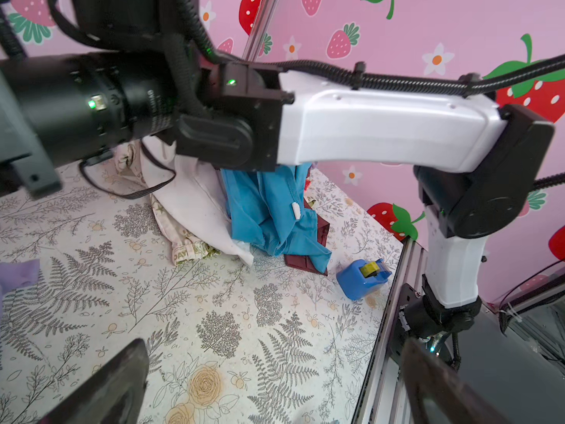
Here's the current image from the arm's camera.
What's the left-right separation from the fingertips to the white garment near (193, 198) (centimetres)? 13.1 cm to the left.
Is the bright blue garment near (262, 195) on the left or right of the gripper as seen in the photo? Left.
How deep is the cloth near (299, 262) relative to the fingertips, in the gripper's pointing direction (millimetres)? 327 mm.
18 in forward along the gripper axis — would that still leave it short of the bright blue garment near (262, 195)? No.
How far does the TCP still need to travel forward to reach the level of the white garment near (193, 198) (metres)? 0.311 m.
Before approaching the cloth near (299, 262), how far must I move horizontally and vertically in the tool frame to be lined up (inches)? 1.7 in to the right, then 9.0 in down.
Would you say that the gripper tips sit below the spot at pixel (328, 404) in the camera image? No.
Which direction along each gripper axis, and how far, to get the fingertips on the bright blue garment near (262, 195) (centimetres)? 2.1 cm to the left, then 8.9 cm down, then 31.2 cm forward.
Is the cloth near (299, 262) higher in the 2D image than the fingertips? Yes.
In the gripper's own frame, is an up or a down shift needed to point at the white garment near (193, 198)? Down.
